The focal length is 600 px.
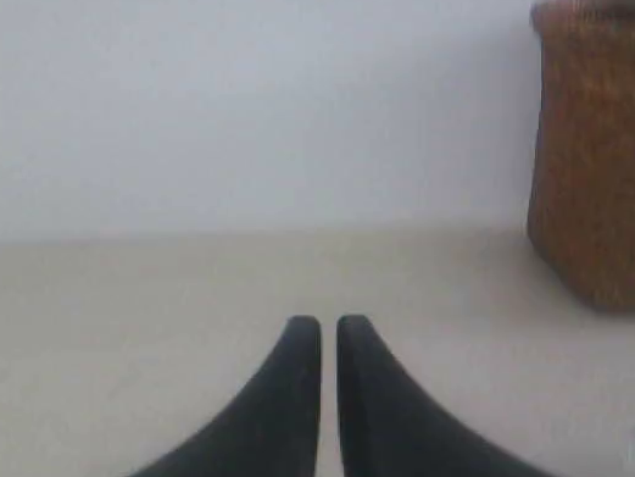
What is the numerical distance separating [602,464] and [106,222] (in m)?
0.534

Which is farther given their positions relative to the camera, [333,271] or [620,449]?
[333,271]

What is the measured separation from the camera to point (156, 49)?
1.966 feet

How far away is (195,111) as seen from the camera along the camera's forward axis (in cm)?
62.9

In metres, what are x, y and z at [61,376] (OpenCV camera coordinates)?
(-0.199, 0.107, 0.479)

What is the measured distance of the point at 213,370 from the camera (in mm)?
485

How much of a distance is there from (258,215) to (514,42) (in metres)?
0.332

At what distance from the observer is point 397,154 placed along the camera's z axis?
66.2 centimetres

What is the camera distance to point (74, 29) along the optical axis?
58.5cm

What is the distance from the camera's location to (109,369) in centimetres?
48.7

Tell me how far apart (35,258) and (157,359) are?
257 mm

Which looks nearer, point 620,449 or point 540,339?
point 620,449

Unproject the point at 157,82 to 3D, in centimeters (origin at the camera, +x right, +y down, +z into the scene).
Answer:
(-16.2, -15.9, 61.3)

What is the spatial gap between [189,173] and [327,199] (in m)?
0.155

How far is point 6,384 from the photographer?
0.470 m

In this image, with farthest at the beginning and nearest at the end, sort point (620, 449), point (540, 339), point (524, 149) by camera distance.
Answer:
1. point (524, 149)
2. point (540, 339)
3. point (620, 449)

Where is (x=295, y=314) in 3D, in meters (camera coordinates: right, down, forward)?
(-0.020, 0.070, 0.563)

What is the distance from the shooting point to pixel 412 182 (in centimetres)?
67.9

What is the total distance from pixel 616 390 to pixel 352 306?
0.230 m

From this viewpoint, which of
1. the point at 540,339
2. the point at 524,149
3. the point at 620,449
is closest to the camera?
the point at 620,449

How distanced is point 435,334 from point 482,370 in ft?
0.189

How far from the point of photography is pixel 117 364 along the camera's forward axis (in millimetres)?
493
